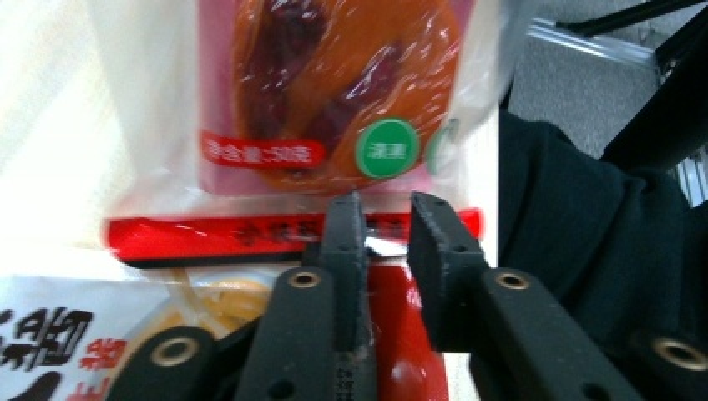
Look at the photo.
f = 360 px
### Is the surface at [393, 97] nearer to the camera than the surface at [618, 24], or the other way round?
surface at [393, 97]

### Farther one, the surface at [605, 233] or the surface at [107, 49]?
surface at [605, 233]

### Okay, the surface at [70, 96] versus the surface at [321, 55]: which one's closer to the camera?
surface at [321, 55]

